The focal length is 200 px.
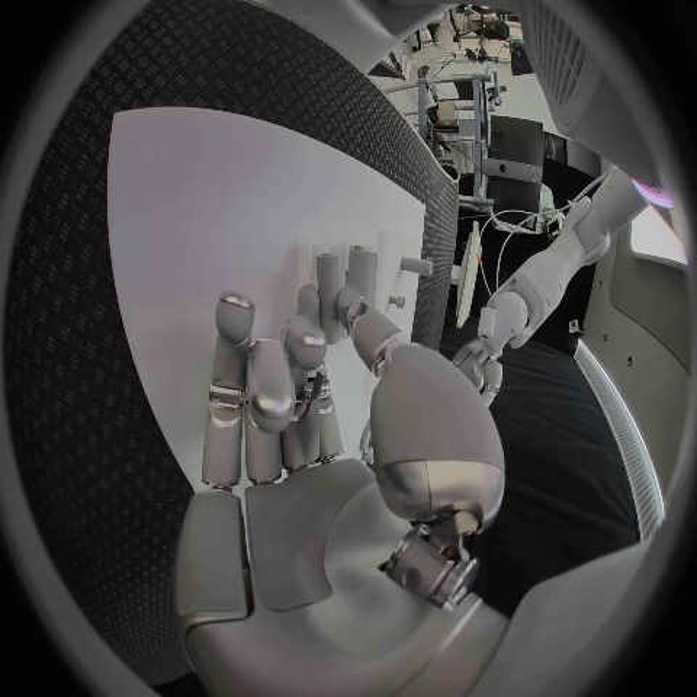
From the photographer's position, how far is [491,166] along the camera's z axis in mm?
698

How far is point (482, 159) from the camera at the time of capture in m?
0.716

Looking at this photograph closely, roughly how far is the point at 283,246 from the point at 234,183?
46 millimetres

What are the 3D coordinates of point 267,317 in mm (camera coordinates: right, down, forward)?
(-51, -16, 126)

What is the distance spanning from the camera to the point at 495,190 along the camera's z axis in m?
0.780

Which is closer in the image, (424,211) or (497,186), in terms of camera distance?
(424,211)

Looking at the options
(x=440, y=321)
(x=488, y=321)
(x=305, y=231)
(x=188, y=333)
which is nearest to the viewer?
(x=188, y=333)

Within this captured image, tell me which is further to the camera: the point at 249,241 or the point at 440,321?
the point at 440,321

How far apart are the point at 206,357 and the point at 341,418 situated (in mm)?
175

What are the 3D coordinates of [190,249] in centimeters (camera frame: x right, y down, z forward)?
(-7.9, -4.1, 7.7)

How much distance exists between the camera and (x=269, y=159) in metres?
0.095

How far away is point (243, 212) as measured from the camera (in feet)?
0.308

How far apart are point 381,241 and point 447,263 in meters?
0.432

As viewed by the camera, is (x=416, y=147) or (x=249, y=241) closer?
(x=249, y=241)

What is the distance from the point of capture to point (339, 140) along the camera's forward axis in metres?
0.130

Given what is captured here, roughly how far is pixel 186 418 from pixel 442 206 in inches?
20.92

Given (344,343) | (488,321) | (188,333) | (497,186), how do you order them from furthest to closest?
(497,186) → (488,321) → (344,343) → (188,333)

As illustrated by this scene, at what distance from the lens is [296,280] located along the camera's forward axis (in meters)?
0.137

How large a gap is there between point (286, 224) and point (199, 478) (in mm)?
157

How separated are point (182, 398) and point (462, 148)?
197.6cm

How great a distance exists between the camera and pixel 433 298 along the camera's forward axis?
465mm

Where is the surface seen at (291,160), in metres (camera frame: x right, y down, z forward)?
(-0.035, -0.101, 0.105)

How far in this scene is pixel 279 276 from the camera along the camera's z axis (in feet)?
0.410
